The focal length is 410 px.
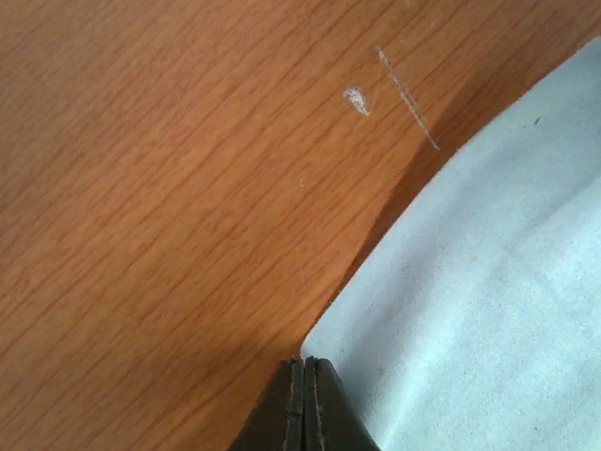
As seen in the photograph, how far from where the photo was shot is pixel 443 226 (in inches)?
3.96

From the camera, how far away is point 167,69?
0.10 metres

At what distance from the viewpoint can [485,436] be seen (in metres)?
0.10

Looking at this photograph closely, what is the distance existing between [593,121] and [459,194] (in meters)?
0.04

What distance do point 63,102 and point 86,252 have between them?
0.04 meters

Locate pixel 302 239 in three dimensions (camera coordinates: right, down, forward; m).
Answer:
(0.000, 0.003, 0.099)

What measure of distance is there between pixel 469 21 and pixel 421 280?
0.223 feet

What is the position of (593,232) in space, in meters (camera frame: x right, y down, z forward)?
(0.072, 0.002, 0.100)

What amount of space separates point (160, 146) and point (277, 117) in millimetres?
29

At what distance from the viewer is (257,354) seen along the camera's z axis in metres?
0.10

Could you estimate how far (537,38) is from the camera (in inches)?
4.22

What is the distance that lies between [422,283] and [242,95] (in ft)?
0.21

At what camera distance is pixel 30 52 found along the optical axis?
9.8 cm

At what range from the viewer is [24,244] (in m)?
0.10

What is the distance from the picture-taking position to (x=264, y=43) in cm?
10.2

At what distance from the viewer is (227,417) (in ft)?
0.31

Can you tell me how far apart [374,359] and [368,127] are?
2.23 inches

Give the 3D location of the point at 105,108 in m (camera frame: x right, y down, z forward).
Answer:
(-0.047, -0.028, 0.099)
